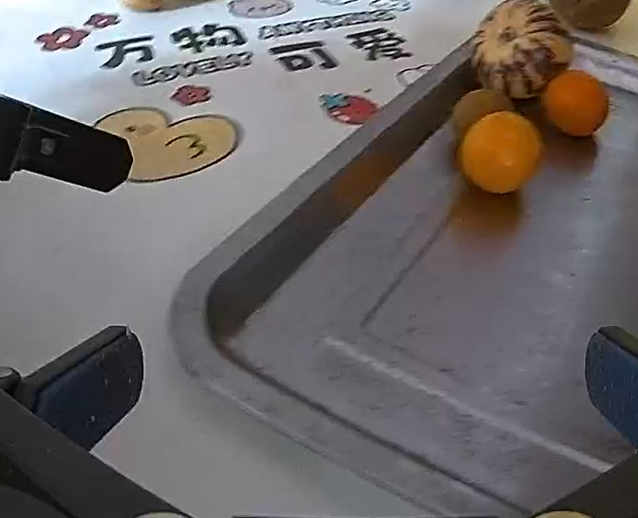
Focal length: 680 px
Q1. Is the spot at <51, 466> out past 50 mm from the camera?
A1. yes

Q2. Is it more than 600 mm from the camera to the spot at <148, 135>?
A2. no

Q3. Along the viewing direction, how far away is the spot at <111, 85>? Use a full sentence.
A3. Looking through the camera, the spot at <111, 85> is about 331 mm away.

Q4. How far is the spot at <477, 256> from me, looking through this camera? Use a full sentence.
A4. From the look of it, the spot at <477, 256> is 254 mm from the camera.

